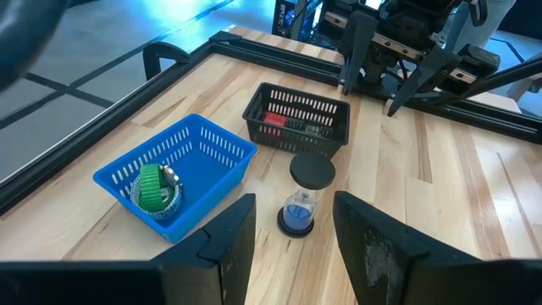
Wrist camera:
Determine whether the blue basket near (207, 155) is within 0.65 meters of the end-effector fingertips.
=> yes
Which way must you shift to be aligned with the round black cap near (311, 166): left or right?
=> To reach the round black cap near (311, 166), the hand has to go right.
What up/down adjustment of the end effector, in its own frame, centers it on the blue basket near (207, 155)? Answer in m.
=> The up/down offset of the blue basket near (207, 155) from the tool axis, in the end effector's frame, is 0.081 meters down.
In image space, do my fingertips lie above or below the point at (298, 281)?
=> The fingertips appear above the point at (298, 281) in the photo.
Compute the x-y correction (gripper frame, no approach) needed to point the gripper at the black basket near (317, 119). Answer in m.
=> The alignment correction needed for the black basket near (317, 119) in the end effector's frame is 0.066 meters to the right and 0.050 meters down.
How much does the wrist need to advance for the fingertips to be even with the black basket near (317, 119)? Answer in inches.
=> The along-axis distance from the fingertips to the black basket near (317, 119) works out to 14.8 inches.
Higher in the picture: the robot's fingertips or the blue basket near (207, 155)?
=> In the picture, the blue basket near (207, 155) appears higher than the robot's fingertips.
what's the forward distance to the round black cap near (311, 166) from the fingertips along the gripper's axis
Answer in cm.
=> Counting only the direction the gripper points, the round black cap near (311, 166) is ahead of the jaw tips by 16.0 centimeters.
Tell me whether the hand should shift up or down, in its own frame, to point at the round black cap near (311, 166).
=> In the gripper's own frame, pointing straight at the round black cap near (311, 166) requires the gripper to move down.
